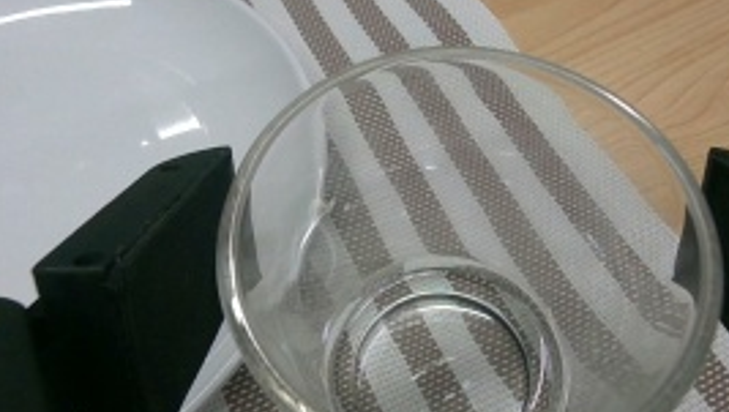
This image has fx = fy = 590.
At what distance from the camera does the spot at pixel (25, 20) appear, in inches? Tell me briefly. Answer: Roughly 9.2 inches from the viewpoint.
At what distance from the camera does the spot at pixel (77, 274) appear, in inches? Tell me briefly. Answer: Roughly 2.8 inches from the viewpoint.
At what distance from the camera does the spot at pixel (334, 42) appear, in inches? Tell me briefly. Answer: Roughly 9.1 inches from the viewpoint.
At what distance from the camera does the spot at pixel (39, 236) appear, in inches? Tell me briefly. Answer: Roughly 7.4 inches from the viewpoint.
At what distance from the camera does the spot at pixel (634, 80) appear, in inches? Tell me briefly. Answer: Roughly 8.4 inches from the viewpoint.
